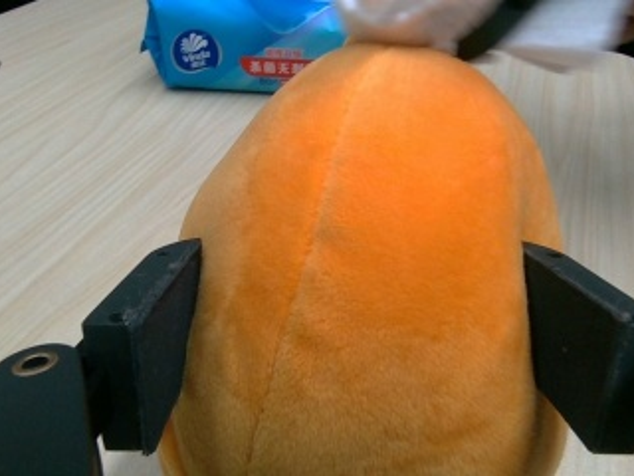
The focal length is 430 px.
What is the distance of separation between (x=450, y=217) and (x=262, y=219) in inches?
1.38

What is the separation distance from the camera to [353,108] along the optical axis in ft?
0.284

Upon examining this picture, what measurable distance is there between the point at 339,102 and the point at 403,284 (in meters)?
0.040

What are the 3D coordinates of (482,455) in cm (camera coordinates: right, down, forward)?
(2.8, 3.6, 7.2)

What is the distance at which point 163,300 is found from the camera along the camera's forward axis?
0.072m

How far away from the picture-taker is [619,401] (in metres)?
0.067

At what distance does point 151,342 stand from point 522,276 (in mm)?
70

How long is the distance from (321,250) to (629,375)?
5.1cm

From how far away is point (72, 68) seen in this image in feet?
1.147

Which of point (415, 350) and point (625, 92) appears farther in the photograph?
point (625, 92)

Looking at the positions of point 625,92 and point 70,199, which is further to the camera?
point 625,92

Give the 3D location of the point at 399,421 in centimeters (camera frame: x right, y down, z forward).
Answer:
(1.3, 3.0, 7.0)

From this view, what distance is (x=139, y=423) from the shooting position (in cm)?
6.7

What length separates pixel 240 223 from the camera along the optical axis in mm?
84

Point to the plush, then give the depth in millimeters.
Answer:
(367, 199), 78 millimeters

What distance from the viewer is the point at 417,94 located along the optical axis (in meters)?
0.091

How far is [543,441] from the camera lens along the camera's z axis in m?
0.082

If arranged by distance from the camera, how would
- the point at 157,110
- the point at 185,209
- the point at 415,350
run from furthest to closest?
1. the point at 157,110
2. the point at 185,209
3. the point at 415,350
